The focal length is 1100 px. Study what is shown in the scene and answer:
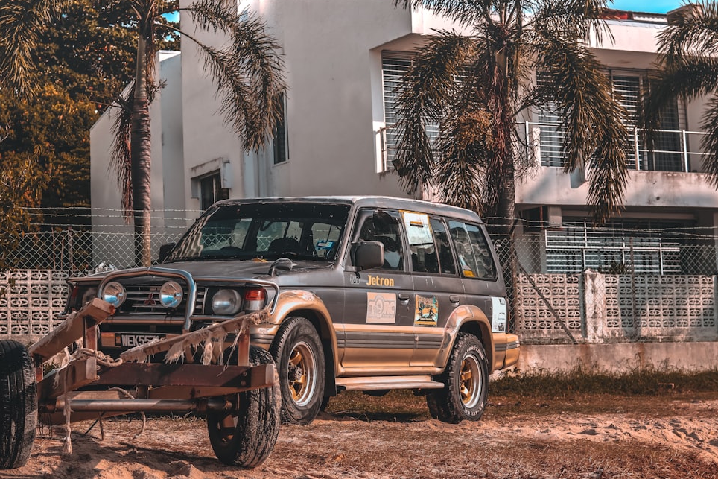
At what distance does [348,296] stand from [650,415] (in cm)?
427

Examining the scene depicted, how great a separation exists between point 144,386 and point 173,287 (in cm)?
113

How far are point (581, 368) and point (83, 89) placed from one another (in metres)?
27.5

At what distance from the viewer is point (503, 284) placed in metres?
11.4

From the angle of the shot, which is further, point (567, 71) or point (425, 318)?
point (567, 71)

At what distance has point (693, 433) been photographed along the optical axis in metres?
9.77

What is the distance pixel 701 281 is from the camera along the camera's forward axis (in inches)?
751

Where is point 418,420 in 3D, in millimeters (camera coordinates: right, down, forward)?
(573, 1729, 10470)

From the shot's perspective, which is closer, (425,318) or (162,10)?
(425,318)

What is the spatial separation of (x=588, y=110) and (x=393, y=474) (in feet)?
31.4

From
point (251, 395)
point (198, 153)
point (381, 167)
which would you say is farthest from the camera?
point (198, 153)

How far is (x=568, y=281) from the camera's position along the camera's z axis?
17.3 m

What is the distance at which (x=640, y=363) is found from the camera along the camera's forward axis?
1725 centimetres

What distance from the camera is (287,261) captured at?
8413 millimetres

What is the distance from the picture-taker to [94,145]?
32.7m

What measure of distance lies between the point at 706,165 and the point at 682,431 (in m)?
11.6

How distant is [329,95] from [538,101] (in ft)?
18.5

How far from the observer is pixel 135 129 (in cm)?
1673

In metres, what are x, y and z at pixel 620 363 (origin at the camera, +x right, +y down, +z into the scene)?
(4.03, 1.92, 16.95)

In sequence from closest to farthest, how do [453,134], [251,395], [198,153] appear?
[251,395] < [453,134] < [198,153]

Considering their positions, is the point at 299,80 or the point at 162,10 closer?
the point at 162,10

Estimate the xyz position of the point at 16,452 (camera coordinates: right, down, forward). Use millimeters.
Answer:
(-1750, 1087, 5585)

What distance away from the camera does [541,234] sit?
63.1 feet
